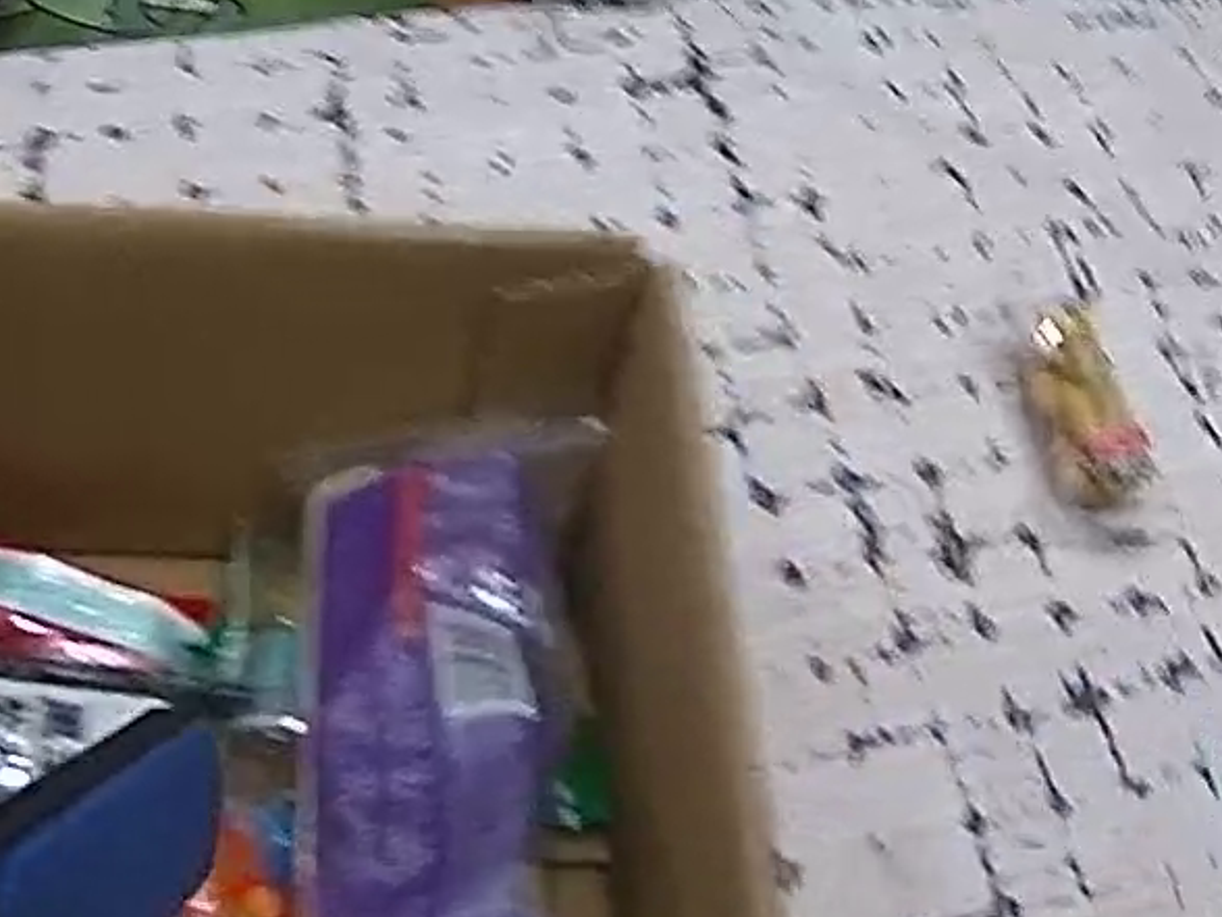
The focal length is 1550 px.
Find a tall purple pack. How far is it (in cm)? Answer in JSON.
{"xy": [427, 695], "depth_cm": 24.3}
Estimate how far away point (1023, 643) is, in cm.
34.1
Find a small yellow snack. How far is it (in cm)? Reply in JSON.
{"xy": [1083, 408], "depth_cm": 36.8}
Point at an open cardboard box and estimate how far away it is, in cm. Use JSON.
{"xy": [165, 269], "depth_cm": 25.6}
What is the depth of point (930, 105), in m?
0.450
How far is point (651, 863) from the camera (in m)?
0.250
